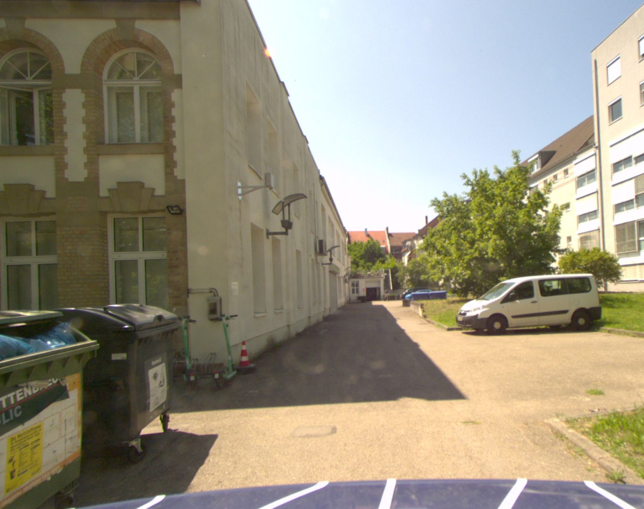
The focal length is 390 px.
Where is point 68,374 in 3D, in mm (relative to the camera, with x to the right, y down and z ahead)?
(-1616, 807, 2840)

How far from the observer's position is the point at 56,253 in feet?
28.5

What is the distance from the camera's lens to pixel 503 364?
7.31 metres

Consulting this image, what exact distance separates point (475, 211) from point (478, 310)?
1257cm

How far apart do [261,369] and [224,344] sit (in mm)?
1944

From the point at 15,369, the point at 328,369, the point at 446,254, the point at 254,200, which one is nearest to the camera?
the point at 15,369

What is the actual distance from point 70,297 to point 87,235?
4.13 feet

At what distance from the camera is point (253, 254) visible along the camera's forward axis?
10867mm

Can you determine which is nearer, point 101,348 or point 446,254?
point 101,348

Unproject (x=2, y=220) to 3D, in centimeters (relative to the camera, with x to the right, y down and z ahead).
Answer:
(-598, -60, 884)

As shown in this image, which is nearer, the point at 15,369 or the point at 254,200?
the point at 15,369

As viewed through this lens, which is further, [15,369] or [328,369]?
[328,369]

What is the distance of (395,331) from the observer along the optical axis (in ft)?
49.8

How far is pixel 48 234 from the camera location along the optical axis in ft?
31.2

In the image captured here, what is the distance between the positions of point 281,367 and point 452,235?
16602 mm

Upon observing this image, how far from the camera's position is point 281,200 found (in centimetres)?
1351

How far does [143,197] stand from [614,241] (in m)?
31.1

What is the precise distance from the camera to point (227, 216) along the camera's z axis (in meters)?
8.43

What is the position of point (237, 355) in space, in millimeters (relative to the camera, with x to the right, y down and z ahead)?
(-1453, 1857, 7284)

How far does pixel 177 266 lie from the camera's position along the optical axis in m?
8.35

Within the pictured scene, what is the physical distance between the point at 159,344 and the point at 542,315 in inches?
450

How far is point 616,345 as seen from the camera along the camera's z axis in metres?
8.70

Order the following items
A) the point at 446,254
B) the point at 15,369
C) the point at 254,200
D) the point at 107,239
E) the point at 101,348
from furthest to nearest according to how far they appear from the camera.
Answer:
the point at 446,254 > the point at 254,200 > the point at 107,239 > the point at 101,348 > the point at 15,369
